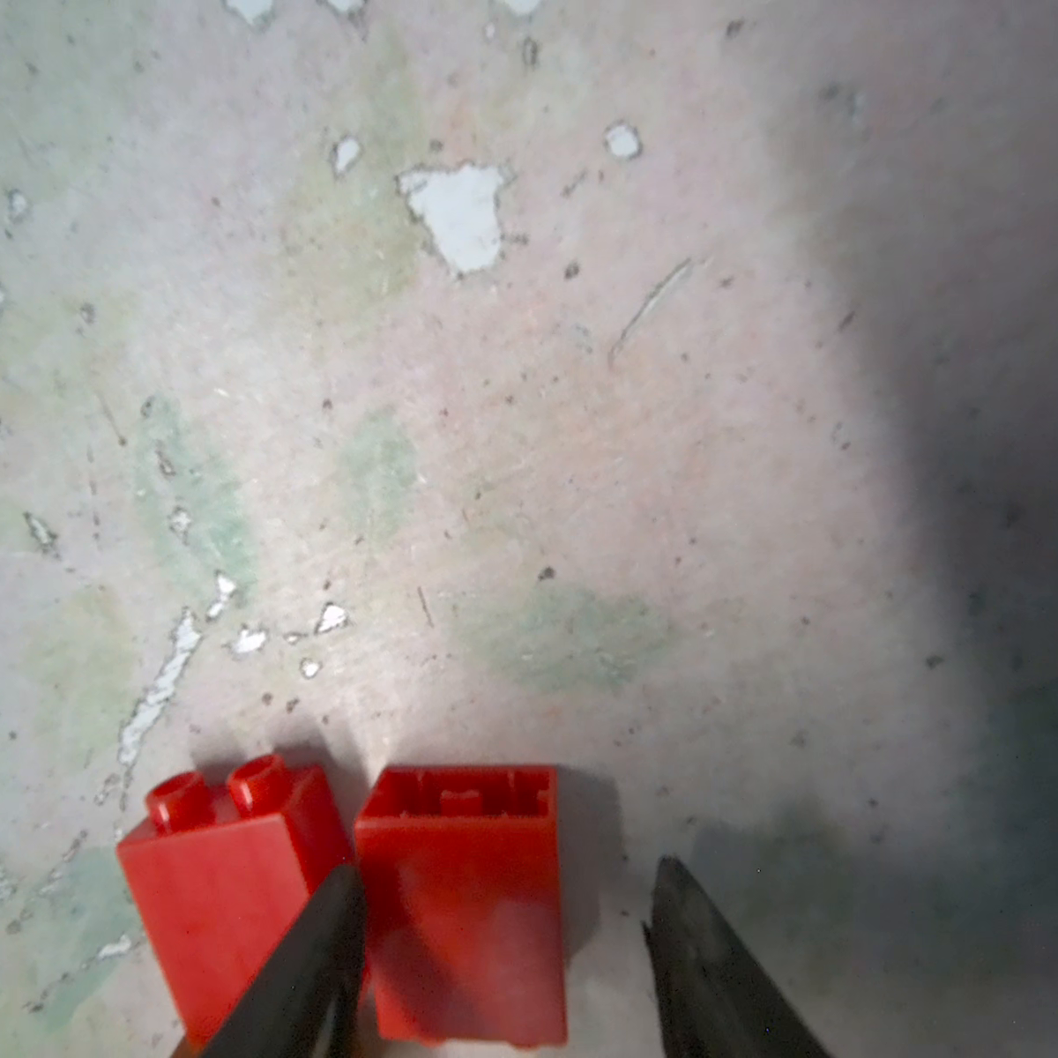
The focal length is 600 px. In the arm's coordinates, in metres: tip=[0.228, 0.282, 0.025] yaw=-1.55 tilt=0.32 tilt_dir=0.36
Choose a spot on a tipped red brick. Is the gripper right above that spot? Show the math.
Tipped red brick: pixel (464, 905)
Spot straight below the gripper: (492, 893)
Gap right in the picture ≈ -0.004 m
Gap up in the picture ≈ 0.000 m
Picture right, in the arm's axes = (cos(yaw), sin(yaw)) = (cos(-1.55), sin(-1.55)) = (0.021, -1.000)
Picture up, in the arm's axes = (-sin(yaw), cos(yaw)) = (1.000, 0.021)
Move = gap right × picture right + gap up × picture up = -0.004 × (0.021, -1.000) + 0.000 × (1.000, 0.021) = (0.000, 0.004) m
Goal = tip + move = (0.228, 0.282) + (0.000, 0.004) = (0.228, 0.286) m
Length of the move = √(0.000² + 0.004²) = 0.004 m
Lined up (within 0.02 m)? 0.004 < 0.02, so yes
